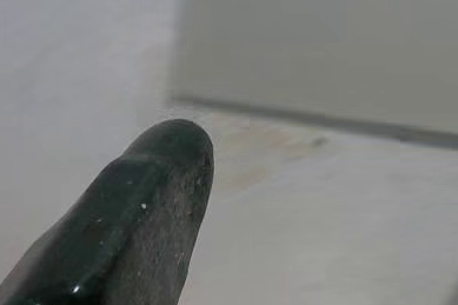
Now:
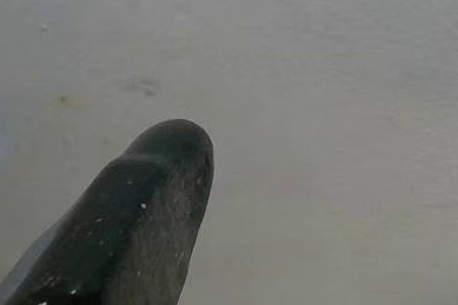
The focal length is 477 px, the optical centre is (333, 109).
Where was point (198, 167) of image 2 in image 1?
on the gripper
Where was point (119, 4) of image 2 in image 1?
out of view
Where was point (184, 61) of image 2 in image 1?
out of view
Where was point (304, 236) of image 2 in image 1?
out of view
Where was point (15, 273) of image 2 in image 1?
on the gripper
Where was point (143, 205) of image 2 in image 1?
on the gripper
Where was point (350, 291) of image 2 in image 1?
out of view
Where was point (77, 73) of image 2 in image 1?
out of view
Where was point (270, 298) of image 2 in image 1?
out of view
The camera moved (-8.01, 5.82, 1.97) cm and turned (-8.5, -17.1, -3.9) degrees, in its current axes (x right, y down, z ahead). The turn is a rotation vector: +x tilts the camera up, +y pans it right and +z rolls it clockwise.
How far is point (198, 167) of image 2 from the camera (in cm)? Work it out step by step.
In image 1: it moves with the camera, so can't triangulate
Depth ≈ 8.9 cm
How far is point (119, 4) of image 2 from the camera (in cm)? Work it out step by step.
In image 1: out of view, so can't triangulate
Depth ≈ 32.2 cm
